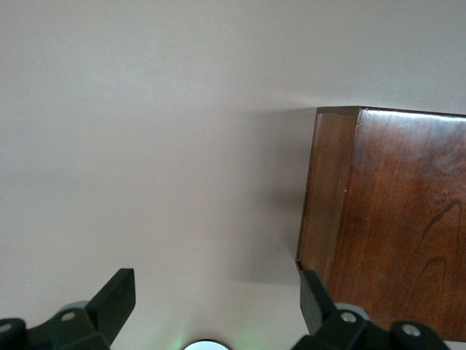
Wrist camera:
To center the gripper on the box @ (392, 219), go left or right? Right
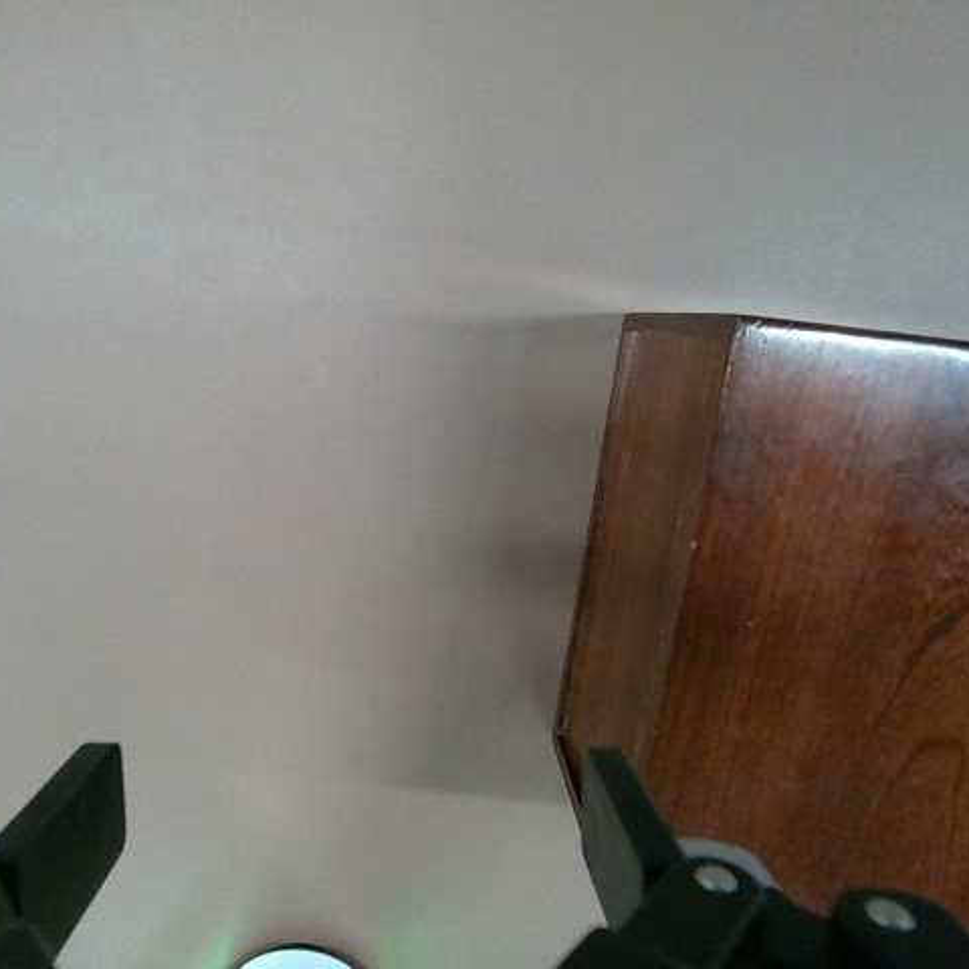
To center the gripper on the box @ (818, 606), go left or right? Right
